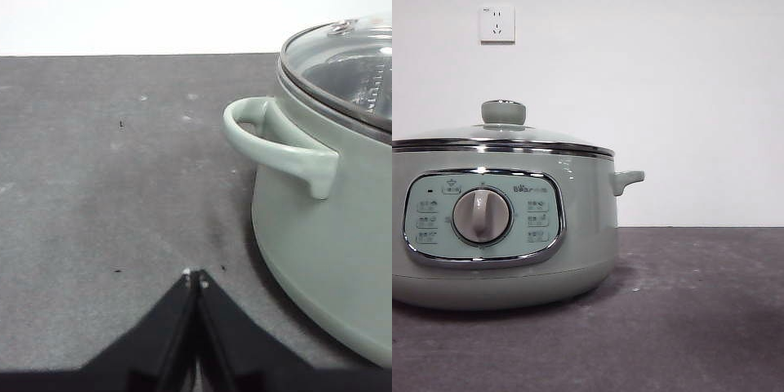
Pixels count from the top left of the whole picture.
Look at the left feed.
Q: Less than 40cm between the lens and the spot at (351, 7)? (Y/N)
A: N.
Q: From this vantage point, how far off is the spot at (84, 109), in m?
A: 0.537
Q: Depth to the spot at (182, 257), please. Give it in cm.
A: 31.2
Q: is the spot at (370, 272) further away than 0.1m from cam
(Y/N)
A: Y.
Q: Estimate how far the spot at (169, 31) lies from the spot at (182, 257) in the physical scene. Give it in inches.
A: 21.1
